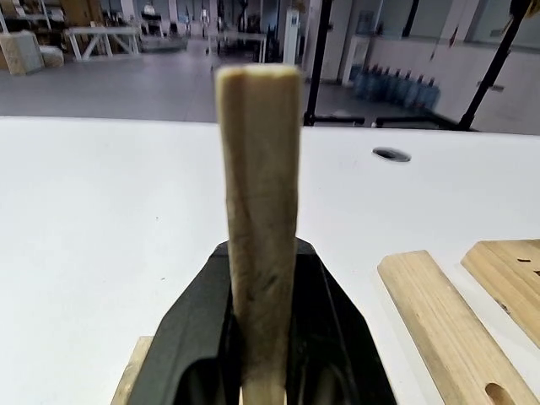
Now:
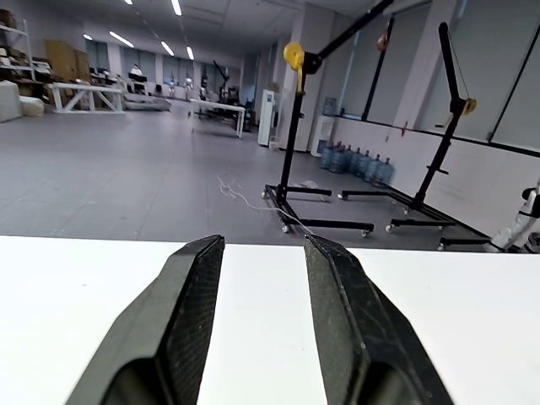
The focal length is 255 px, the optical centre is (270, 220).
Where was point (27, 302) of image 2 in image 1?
[57, 157]
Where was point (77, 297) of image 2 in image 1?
[103, 155]
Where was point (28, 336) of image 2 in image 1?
[59, 176]
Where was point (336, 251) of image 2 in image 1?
on the gripper
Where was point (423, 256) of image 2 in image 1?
[466, 136]
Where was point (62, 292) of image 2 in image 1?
[89, 152]
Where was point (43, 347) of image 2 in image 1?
[74, 183]
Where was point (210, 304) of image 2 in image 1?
on the gripper
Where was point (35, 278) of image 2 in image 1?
[64, 143]
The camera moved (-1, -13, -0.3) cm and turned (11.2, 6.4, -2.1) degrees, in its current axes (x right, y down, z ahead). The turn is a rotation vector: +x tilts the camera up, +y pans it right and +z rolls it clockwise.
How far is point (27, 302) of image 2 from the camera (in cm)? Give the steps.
In image 1: (57, 157)
Lens distortion: small
Corrected for the turn = (57, 157) rotated by (-11.2, -6.4, 2.1) degrees = (14, 195)
Parallax in y = 195 - 302 = -107 px
Pixels from centre = 195 - 220 = -25 px
Depth = (focal length · move down - pixels from centre · move ahead) / parallax = (255 · (-13) - (-25) · (-0.3)) / (-107) = (-3315 - 7.5) / (-107) = -3322.5 / (-107) = 31.1 cm
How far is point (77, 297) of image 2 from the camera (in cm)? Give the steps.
In image 1: (103, 155)
Lens distortion: small
Corrected for the turn = (103, 155) rotated by (-11.2, -6.4, 2.1) degrees = (67, 196)
Parallax in y = 196 - 297 = -101 px
Pixels from centre = 196 - 220 = -24 px
Depth = (focal length · move down - pixels from centre · move ahead) / parallax = (255 · (-13) - (-24) · (-0.3)) / (-101) = (-3315 - 7.2) / (-101) = -3322.2 / (-101) = 32.9 cm
